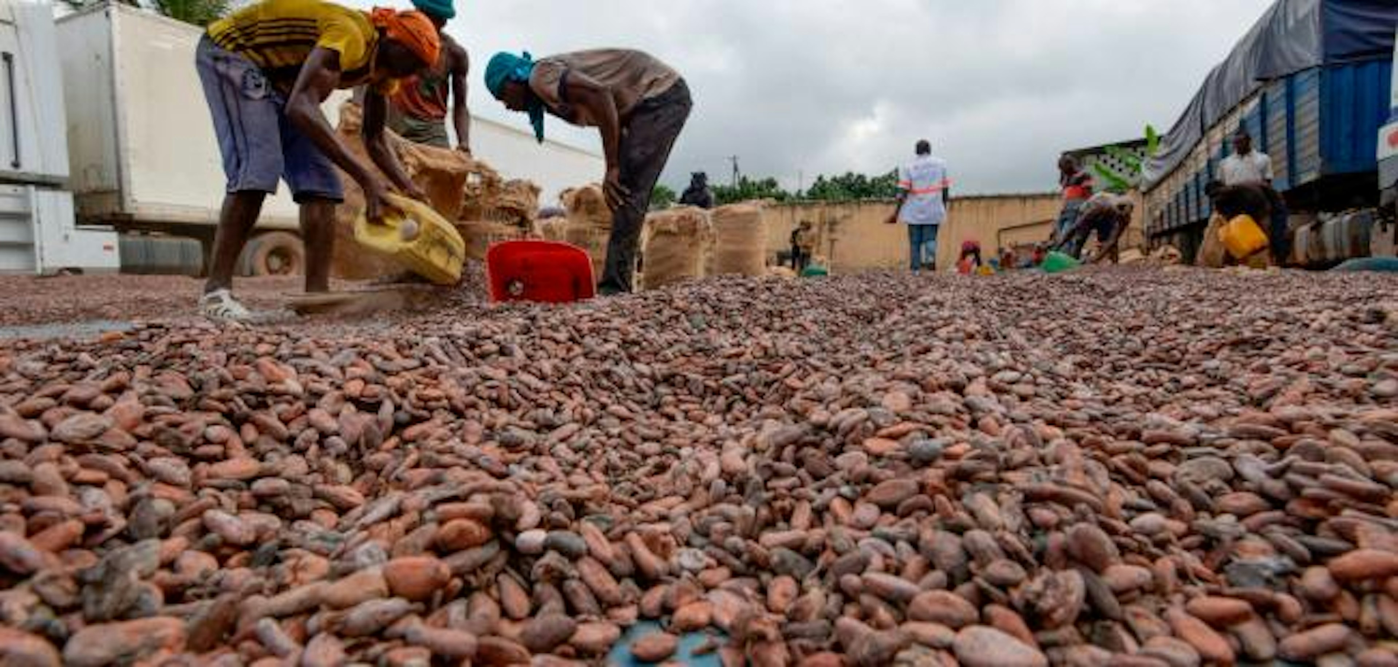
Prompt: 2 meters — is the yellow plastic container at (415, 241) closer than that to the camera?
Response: No

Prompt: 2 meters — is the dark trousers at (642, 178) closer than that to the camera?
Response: No

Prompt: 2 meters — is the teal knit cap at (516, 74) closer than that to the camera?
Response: No

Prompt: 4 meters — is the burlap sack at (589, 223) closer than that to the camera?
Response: No

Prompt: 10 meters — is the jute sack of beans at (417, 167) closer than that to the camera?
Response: Yes

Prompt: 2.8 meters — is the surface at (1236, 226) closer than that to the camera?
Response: No

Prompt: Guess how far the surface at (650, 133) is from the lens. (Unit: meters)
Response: 3.94 meters

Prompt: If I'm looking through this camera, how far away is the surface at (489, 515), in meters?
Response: 1.57 meters

